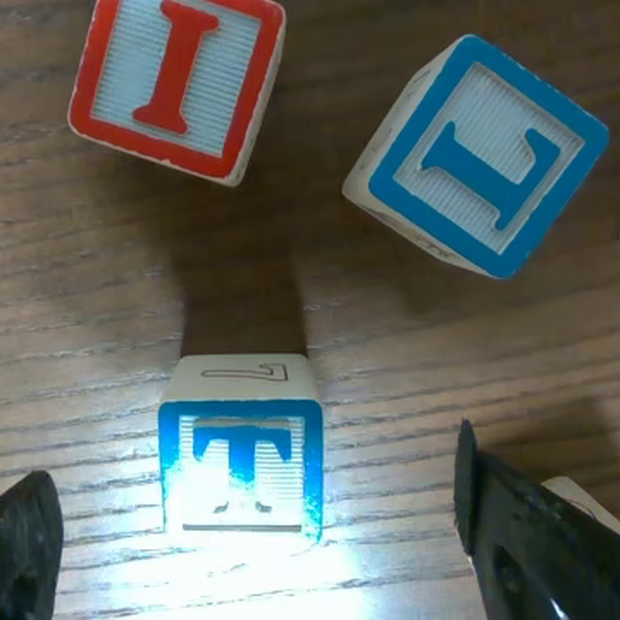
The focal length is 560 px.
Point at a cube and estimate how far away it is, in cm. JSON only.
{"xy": [179, 54], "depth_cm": 8.8}
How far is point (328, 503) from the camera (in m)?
0.14
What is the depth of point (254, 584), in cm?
14.0
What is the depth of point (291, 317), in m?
0.13
